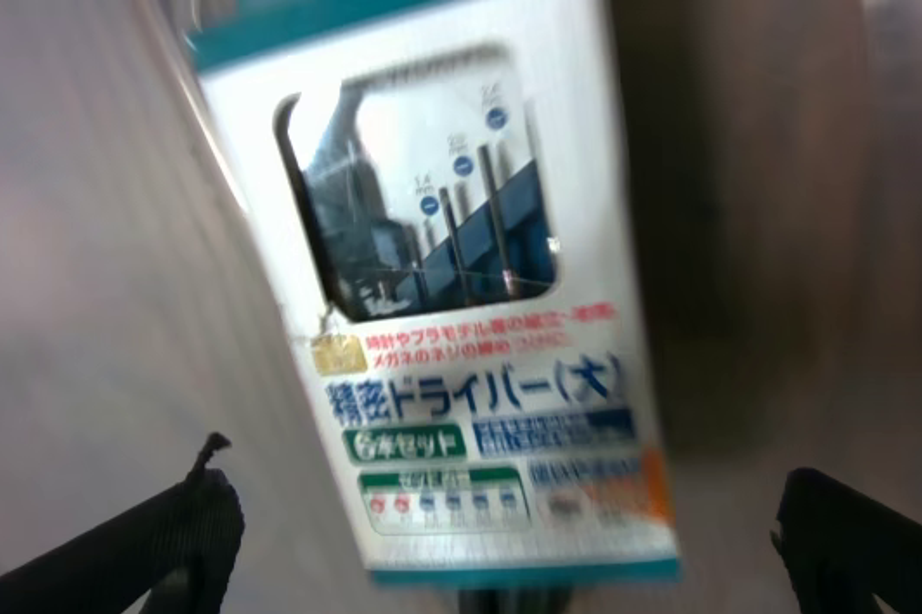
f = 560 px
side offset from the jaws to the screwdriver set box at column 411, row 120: 0.017 metres left.
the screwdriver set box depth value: 0.100 metres.
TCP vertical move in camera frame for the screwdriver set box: Up.
